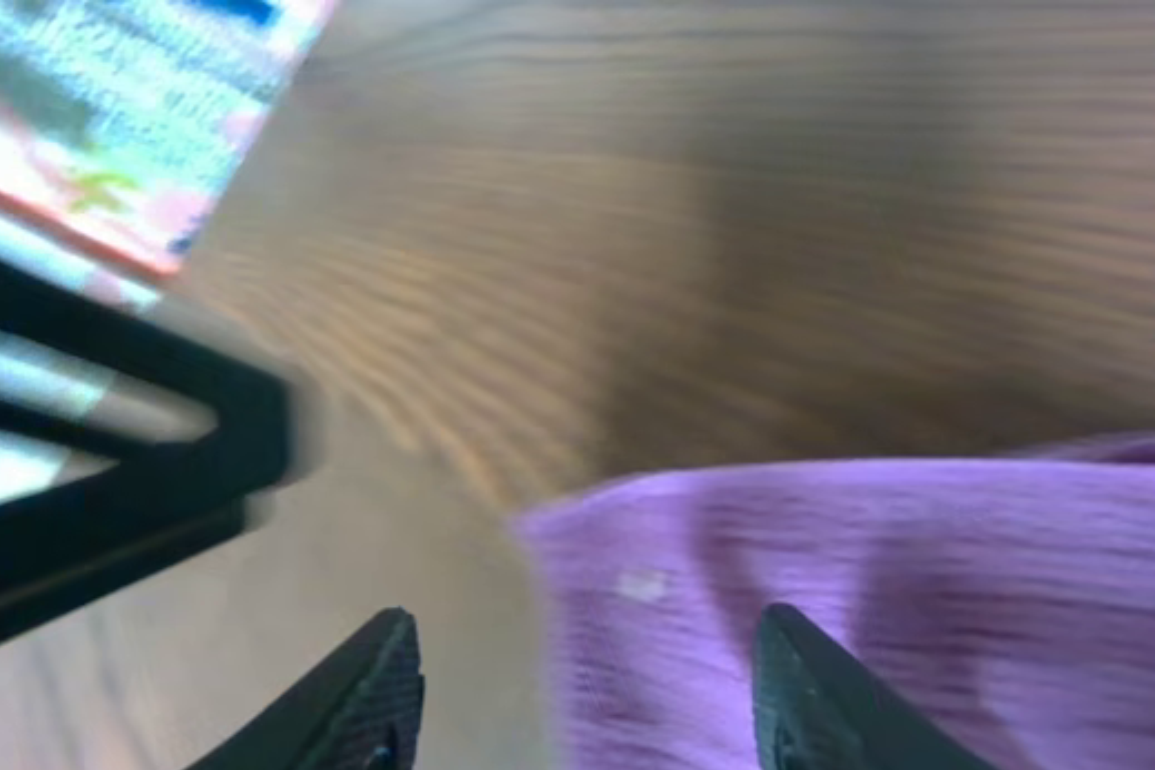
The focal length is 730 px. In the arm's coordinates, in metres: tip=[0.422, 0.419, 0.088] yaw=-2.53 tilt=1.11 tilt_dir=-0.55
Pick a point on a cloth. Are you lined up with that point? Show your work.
Cloth: at (1055, 586)
Going straight down, the gripper lands at: (838, 727)
Gap right in the picture ≈ 0.049 m
Gap up in the picture ≈ 0.018 m
Picture right, in the arm's axes = (cos(yaw), sin(yaw)) = (cos(-2.53), sin(-2.53)) = (-0.819, -0.574)
Picture up, in the arm's axes = (-sin(yaw), cos(yaw)) = (0.574, -0.819)
Move = gap right * picture right + gap up * picture up = 0.049 * (-0.819, -0.574) + 0.018 * (0.574, -0.819) = (-0.030, -0.043) m
Goal = tip + move = (0.422, 0.419) + (-0.030, -0.043) = (0.392, 0.376) m
Length of the move = sqrt((-0.030)^2 + (-0.043)^2) = 0.052 m
Lined up (within 0.02 m)? 0.052 >= 0.02, so no
